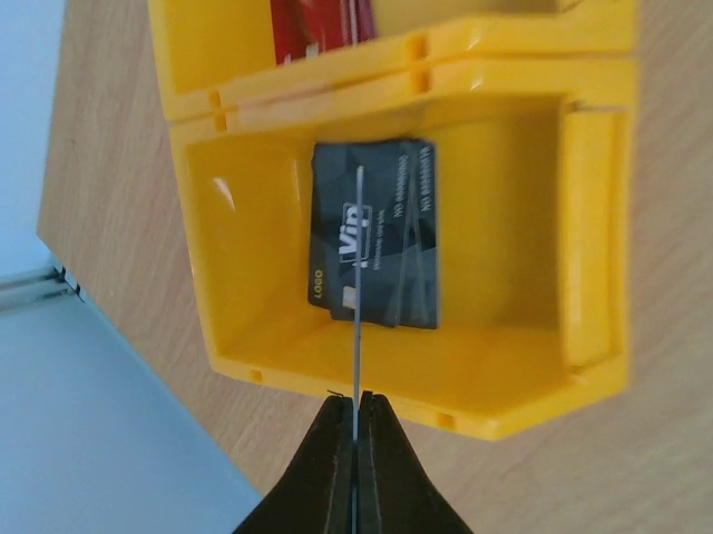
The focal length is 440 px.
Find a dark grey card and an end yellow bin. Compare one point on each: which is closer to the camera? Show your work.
Dark grey card: at (390, 239), depth ≈ 20.4 cm
End yellow bin: at (592, 244), depth ≈ 14.9 cm
Depths: 14.9 < 20.4
Answer: end yellow bin
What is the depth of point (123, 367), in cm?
46.1
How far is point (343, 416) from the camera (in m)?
0.08
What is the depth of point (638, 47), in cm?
16.3
